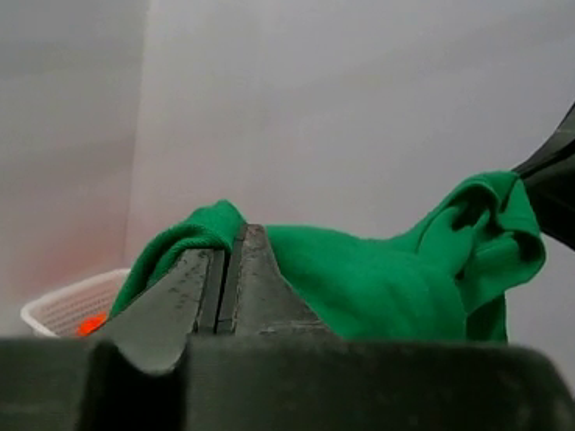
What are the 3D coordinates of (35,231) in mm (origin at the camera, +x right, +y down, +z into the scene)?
(-420, 26, 1001)

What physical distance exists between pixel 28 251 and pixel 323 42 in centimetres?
59.0

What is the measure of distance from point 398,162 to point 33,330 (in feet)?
2.14

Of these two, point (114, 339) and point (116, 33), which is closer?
point (114, 339)

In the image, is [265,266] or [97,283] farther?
[97,283]

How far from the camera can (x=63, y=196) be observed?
1.03m

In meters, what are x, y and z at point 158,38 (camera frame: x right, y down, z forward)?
(-0.230, -0.316, 1.059)

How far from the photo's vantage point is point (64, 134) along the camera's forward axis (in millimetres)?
985

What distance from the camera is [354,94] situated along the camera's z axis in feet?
3.00

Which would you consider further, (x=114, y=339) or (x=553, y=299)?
(x=553, y=299)

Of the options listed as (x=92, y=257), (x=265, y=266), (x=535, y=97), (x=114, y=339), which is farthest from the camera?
(x=92, y=257)

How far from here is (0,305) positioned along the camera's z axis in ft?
3.24

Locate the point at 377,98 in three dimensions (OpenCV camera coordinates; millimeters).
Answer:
(132, -173, 897)

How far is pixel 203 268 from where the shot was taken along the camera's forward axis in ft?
0.36

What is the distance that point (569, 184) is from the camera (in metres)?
0.42

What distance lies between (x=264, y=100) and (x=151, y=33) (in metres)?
0.26

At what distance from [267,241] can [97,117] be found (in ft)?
3.22

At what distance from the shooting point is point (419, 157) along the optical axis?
35.15 inches

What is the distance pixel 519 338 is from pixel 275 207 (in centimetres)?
41.9

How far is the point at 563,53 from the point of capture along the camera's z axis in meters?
0.76

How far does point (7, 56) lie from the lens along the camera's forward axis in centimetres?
84.2

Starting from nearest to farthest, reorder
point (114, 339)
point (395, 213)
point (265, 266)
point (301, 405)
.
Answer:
1. point (301, 405)
2. point (114, 339)
3. point (265, 266)
4. point (395, 213)

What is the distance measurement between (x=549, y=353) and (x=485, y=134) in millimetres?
311
